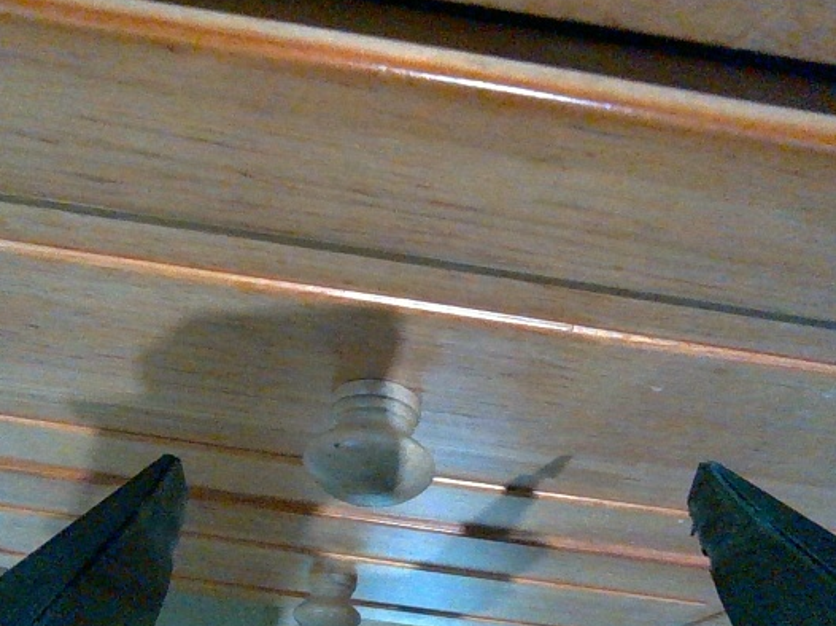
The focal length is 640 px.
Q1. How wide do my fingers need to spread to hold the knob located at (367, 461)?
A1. 2.0 centimetres.

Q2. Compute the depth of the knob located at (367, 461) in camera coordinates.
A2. 11.2 centimetres.

